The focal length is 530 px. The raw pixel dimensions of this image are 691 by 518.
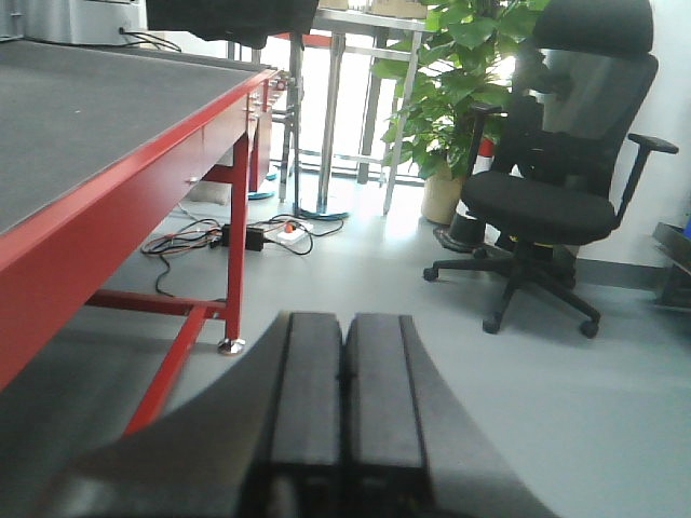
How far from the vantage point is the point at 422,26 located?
94.95 inches

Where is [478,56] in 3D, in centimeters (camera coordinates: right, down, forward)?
(61.0, -73.8, 225.3)

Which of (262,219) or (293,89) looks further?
(262,219)

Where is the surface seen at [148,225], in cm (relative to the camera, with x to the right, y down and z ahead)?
(-23.2, -0.7, 65.8)

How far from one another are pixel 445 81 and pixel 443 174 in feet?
1.581

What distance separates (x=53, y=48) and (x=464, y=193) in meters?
1.358

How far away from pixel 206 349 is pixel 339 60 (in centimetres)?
148.3

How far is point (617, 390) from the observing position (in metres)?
1.596

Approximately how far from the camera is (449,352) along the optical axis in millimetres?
1684

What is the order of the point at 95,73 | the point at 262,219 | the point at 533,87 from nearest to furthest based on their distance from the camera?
the point at 95,73 → the point at 533,87 → the point at 262,219

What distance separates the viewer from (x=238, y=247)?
4.735 ft

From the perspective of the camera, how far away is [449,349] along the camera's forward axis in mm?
1704

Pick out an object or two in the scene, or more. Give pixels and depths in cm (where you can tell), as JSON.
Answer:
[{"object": "plant pot", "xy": [442, 199], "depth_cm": 268.7}, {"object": "silver casing", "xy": [70, 16]}]

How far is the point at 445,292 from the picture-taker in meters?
2.064

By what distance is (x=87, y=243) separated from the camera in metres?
0.509

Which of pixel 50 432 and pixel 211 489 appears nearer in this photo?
pixel 211 489

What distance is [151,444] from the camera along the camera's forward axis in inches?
2.73

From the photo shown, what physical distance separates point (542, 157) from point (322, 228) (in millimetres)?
1022
